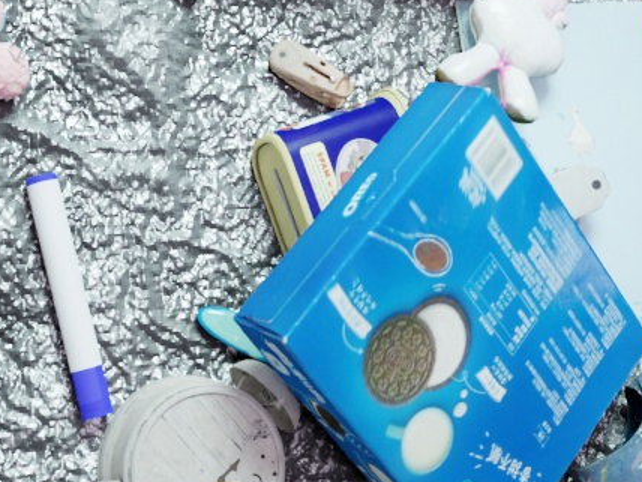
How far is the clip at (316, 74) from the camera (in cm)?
89.8
